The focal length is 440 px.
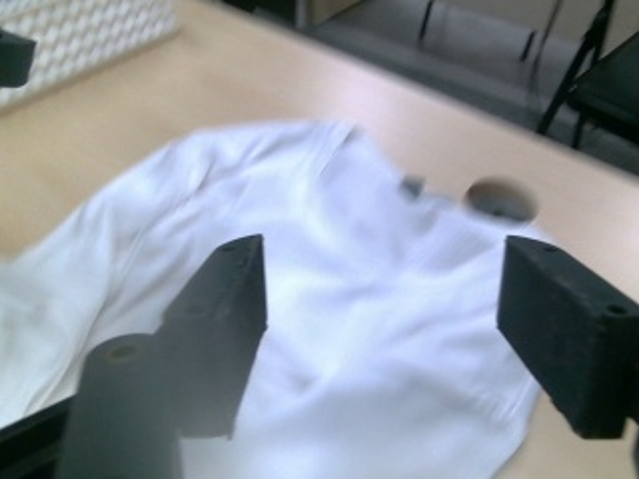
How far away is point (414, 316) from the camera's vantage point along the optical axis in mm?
248

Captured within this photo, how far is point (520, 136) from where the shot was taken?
1.115ft

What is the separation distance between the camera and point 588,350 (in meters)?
0.07

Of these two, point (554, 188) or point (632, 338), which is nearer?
point (632, 338)

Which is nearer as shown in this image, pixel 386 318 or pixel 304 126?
pixel 386 318

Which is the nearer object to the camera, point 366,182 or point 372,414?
point 372,414

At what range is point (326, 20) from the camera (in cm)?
183.8

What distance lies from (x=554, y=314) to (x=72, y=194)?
32.9cm

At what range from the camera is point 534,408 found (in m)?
0.21

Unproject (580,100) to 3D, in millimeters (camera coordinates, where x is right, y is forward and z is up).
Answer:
(499, 798, 266)

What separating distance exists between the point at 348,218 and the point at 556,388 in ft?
0.73

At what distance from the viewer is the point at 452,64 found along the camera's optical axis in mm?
1558

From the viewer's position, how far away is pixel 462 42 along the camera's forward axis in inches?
65.03

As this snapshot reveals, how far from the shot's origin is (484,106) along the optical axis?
54.55 inches

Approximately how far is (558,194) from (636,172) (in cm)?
115.9

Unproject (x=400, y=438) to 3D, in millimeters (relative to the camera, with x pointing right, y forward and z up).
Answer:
(39, 208, -96)

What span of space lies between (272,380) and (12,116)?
335mm

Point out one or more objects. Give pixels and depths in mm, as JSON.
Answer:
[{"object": "shirt", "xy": [322, 300], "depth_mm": 256}]
